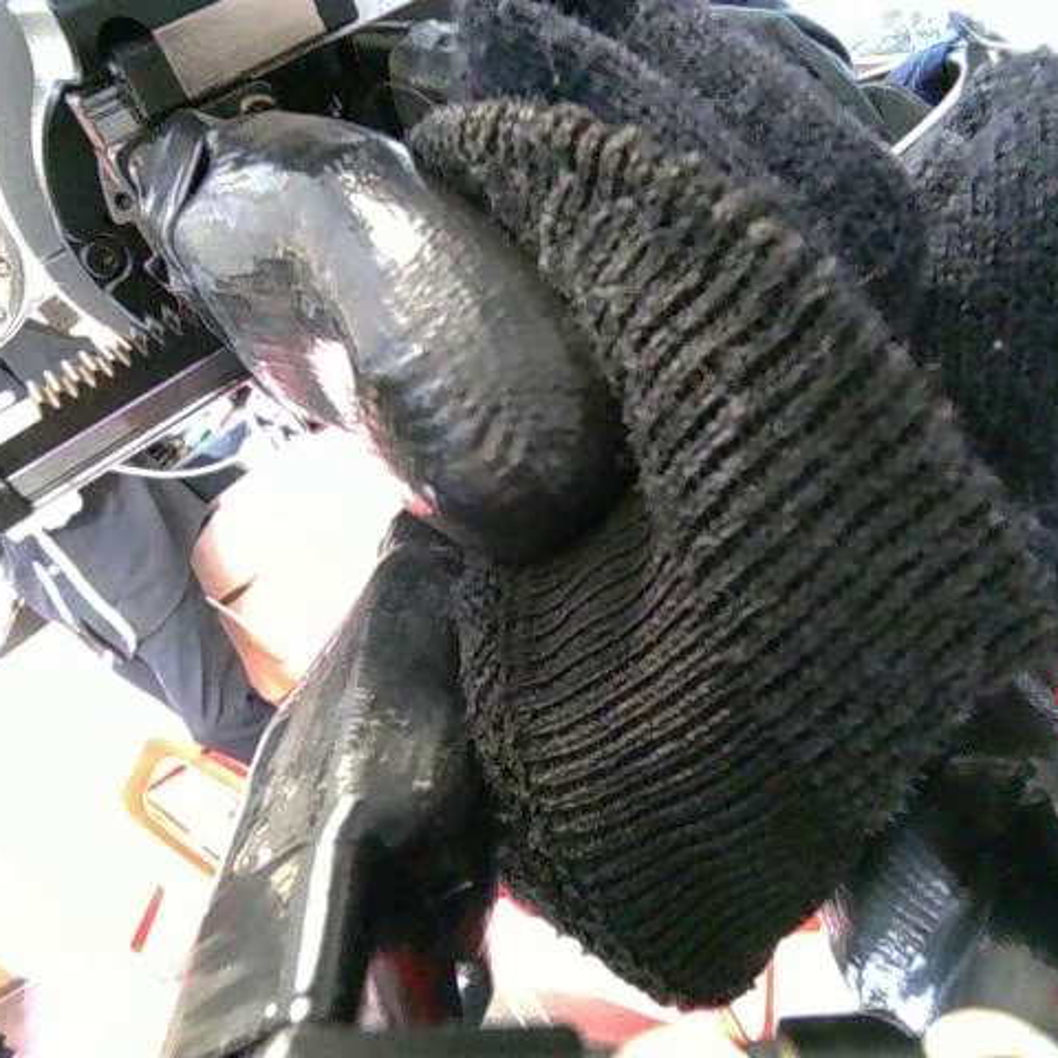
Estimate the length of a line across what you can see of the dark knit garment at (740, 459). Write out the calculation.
Real size ≈ 5.0 cm
Edge pixels: (713, 168), (785, 930)
Size in pixels = √((785 − 713)² + (930 − 168)²) = 765 px
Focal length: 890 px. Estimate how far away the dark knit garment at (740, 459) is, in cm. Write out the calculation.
Depth = focal length × real size / size in pixels = 890 × 5.0 / 765 = 5.8 cm
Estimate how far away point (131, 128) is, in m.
0.097
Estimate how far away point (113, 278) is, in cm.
12.3
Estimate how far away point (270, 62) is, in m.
0.101
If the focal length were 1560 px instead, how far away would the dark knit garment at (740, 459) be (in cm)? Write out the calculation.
Depth = focal length × real size / size in pixels = 1560 × 5.0 / 765 = 10.2 cm
